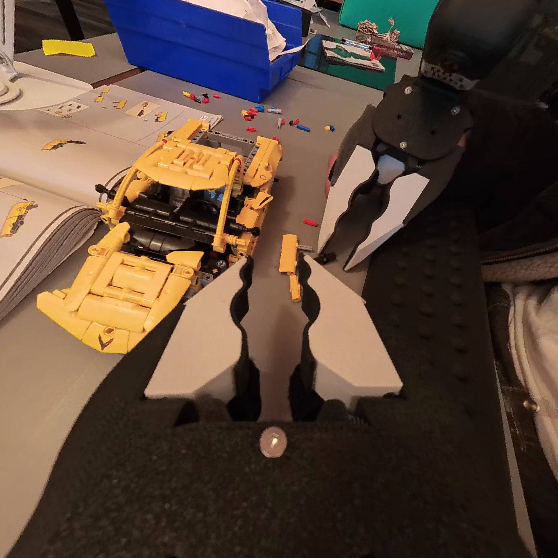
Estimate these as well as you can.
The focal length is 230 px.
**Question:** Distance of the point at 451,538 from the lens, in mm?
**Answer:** around 38 millimeters

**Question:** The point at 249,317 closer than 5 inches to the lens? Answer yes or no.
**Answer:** no

